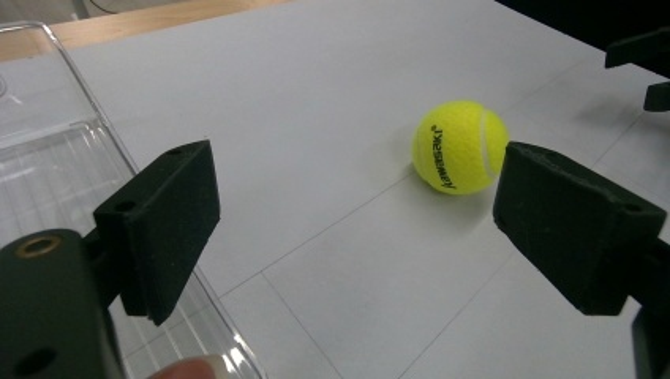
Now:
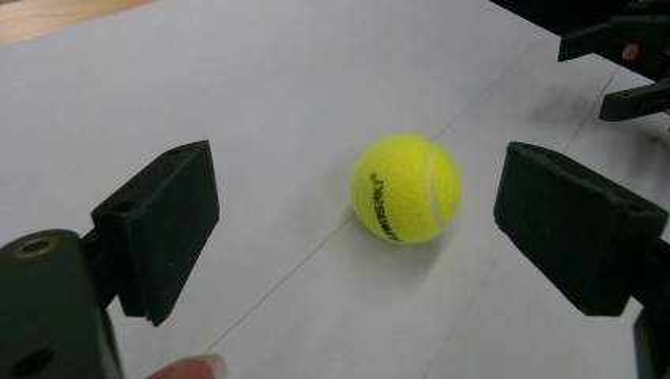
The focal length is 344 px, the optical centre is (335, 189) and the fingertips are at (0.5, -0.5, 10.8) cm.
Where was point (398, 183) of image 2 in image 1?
[455, 131]
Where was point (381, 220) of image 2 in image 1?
[438, 164]
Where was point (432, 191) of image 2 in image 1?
[484, 140]
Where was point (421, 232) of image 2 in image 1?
[472, 177]
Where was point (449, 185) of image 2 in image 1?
[499, 137]
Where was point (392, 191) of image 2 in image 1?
[450, 138]
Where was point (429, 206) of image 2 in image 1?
[481, 152]
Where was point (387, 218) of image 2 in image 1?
[444, 162]
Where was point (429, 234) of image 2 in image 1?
[479, 180]
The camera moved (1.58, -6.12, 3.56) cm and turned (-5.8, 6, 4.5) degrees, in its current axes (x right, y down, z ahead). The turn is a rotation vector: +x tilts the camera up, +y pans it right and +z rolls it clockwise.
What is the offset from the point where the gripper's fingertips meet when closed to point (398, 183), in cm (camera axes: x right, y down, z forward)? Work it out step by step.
In image 1: (455, 131)
Lens distortion: small
Without the rotation = (455, 131) rotated by (5.8, -6, -4.5) degrees = (412, 89)
Parallax in y = 89 − 183 = -94 px
Pixels from centre = 89 − 189 = -100 px
Depth = (focal length × move down − pixels from centre × move ahead) ÷ parallax = (344 × (-6.12) − (-100) × 3.56) ÷ (-94) = (-2105.28 − (-356)) ÷ (-94) = -1749.28 ÷ (-94) = 18.6 cm
Right of the camera = (x − centre x) × depth ÷ focal length = (398 − 335) × 18.6 ÷ 344 = 3.4 cm
Down from the camera = (y − centre y) × depth ÷ focal length = (183 − 189) × 18.6 ÷ 344 = -0.3 cm
From the fingertips = (right, down, depth) − fingertips = (3.4, -0.3, 18.6) − (0.5, -0.5, 10.8) = (2.9, 0.2, 7.8) cm
Would the fingertips close on that exact spot? no
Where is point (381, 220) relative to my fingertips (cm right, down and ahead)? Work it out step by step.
In image 1: (438, 164)
Lens distortion: small
Without the rotation = (438, 164) rotated by (5.8, -6, -4.5) degrees = (397, 123)
Parallax in y = 123 − 220 = -97 px
Pixels from centre = 123 − 189 = -66 px
Depth = (focal length × move down − pixels from centre × move ahead) ÷ parallax = (344 × (-6.12) − (-66) × 3.56) ÷ (-97) = (-2105.28 − (-234.96)) ÷ (-97) = -1870.32 ÷ (-97) = 19.3 cm
Right of the camera = (x − centre x) × depth ÷ focal length = (381 − 335) × 19.3 ÷ 344 = 2.6 cm
Down from the camera = (y − centre y) × depth ÷ focal length = (220 − 189) × 19.3 ÷ 344 = 1.7 cm
From the fingertips = (right, down, depth) − fingertips = (2.6, 1.7, 19.3) − (0.5, -0.5, 10.8) = (2.1, 2.2, 8.5) cm
Would the fingertips close on that exact spot? no
